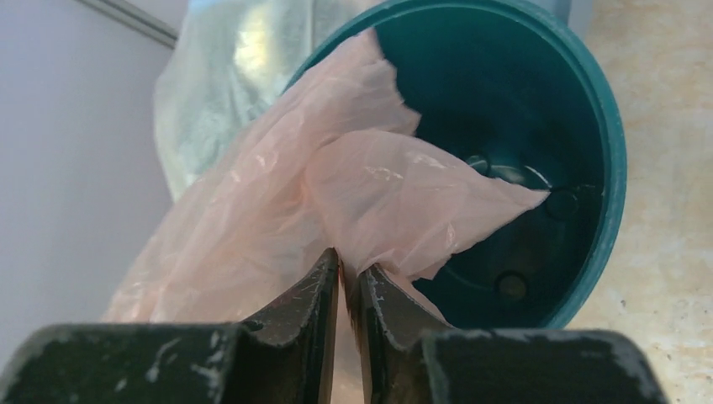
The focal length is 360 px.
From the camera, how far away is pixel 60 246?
2.035 feet

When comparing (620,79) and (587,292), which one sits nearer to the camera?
(587,292)

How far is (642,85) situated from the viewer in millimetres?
384

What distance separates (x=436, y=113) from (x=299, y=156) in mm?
238

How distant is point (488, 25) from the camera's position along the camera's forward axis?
22.1 cm

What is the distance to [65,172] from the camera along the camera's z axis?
62.3 centimetres

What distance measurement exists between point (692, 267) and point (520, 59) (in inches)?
11.19

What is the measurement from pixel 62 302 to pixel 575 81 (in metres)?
0.797

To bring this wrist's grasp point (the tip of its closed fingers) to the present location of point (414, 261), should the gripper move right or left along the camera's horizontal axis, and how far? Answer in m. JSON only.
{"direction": "right", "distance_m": 0.026}

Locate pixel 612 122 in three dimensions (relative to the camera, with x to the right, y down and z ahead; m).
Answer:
(0.116, -0.037, 0.163)

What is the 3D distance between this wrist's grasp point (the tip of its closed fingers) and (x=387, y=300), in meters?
0.059

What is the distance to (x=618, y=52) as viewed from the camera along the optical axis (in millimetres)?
401

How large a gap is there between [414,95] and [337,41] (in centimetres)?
9.8

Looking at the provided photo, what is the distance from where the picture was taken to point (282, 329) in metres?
0.071

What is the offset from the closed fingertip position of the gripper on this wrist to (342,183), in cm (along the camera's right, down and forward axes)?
(-0.2, -2.9, 1.0)

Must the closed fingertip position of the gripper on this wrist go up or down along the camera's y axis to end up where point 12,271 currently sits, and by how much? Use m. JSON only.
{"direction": "down", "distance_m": 0.085}

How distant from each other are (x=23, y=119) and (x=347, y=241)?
0.701m

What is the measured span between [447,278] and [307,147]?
34.1 centimetres

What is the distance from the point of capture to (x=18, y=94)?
57.2 cm

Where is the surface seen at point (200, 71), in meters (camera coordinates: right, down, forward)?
(-0.185, -0.158, 0.429)

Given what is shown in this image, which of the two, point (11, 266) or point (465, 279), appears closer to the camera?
point (465, 279)

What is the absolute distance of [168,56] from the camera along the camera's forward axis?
2.518ft

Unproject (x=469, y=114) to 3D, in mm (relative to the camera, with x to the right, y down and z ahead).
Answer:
(114, -91, 365)

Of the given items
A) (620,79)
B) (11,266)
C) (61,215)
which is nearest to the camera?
(620,79)

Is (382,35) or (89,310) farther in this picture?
(89,310)

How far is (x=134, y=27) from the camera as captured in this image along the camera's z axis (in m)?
0.700

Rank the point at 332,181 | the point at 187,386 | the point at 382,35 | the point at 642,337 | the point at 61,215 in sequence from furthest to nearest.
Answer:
1. the point at 61,215
2. the point at 642,337
3. the point at 382,35
4. the point at 332,181
5. the point at 187,386
